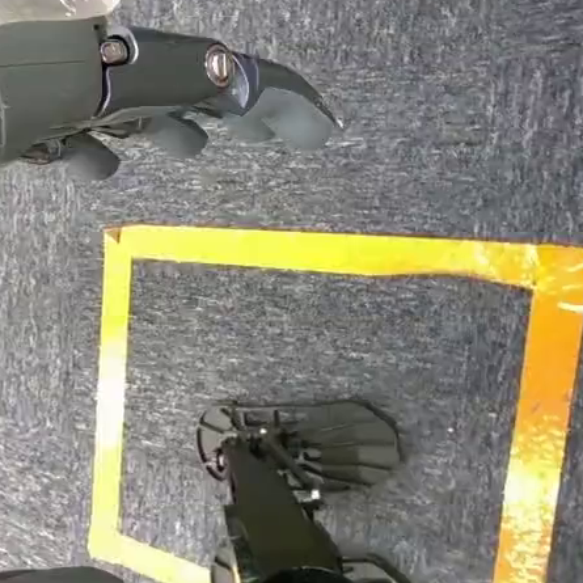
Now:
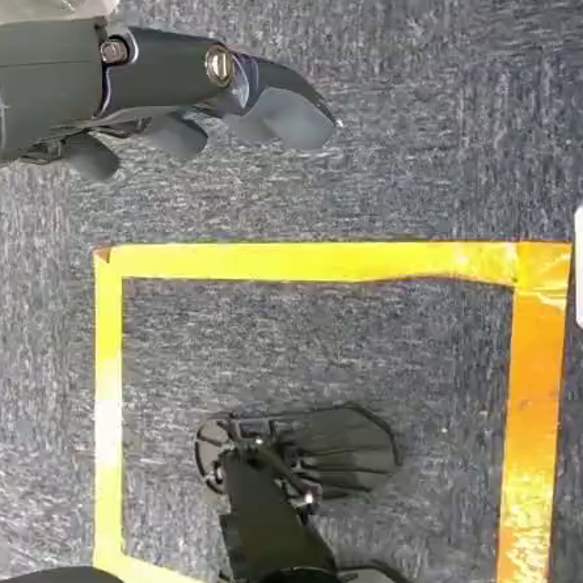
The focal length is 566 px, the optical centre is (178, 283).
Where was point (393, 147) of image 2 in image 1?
[418, 140]
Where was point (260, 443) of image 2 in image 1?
[263, 432]
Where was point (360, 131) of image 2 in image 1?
[385, 122]
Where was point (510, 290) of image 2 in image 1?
[528, 293]
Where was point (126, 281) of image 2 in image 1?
[136, 261]
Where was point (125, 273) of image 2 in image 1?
[135, 253]
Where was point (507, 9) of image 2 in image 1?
[548, 2]
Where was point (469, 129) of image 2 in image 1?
[498, 125]
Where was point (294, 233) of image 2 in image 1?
[310, 223]
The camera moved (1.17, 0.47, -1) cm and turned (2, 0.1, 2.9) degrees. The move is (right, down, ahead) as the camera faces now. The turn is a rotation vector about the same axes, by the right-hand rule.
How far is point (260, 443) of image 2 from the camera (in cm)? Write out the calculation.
Match in image 1: (263, 432)
Lens distortion: small
With the camera's turn undone = (263, 432) rotated by (-2, -0.1, -2.9) degrees = (271, 449)
Parallax in x = 271 − 260 = 11 px
Pixels from centre = 271 − 178 = 93 px
Depth = (focal length × move right − pixels from centre × move ahead) ÷ parallax = (566 × 1.17 − 93 × (-1)) ÷ 11 = (662.22 − (-93)) ÷ 11 = 755.22 ÷ 11 = 68.7 cm
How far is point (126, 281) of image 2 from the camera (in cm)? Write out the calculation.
Match in image 1: (136, 261)
Lens distortion: small
With the camera's turn undone = (136, 261) rotated by (-2, -0.1, -2.9) degrees = (134, 283)
Parallax in x = 134 − 126 = 8 px, too small to triangulate
Estimated depth ≈ 79.6 cm
